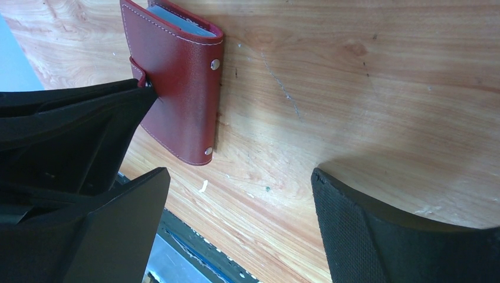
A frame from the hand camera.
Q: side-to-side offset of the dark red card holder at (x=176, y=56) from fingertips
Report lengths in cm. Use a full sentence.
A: Relative to the jaws, the side-to-side position of the dark red card holder is 3.5 centimeters left.
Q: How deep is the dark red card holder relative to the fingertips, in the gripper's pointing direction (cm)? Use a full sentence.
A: The along-axis distance from the fingertips to the dark red card holder works out to 4.9 centimeters.
